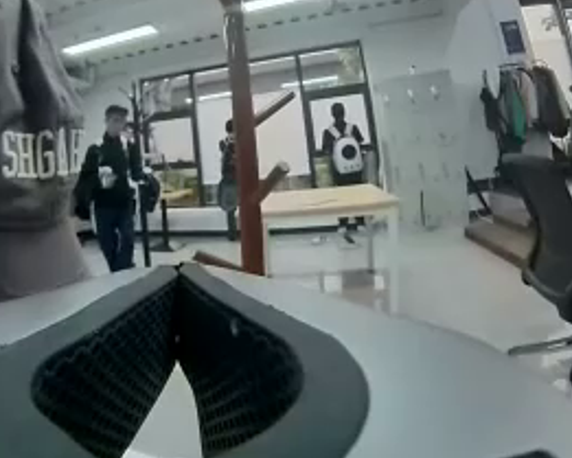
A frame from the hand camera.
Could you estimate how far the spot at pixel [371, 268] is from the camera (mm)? About 3113 mm.
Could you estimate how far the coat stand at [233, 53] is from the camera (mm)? About 417 mm.
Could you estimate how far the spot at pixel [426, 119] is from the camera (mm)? About 3738 mm.
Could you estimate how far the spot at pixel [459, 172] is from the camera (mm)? About 3880 mm.
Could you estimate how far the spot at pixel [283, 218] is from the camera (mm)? About 2135 mm.
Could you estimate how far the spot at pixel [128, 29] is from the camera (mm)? About 2668 mm.
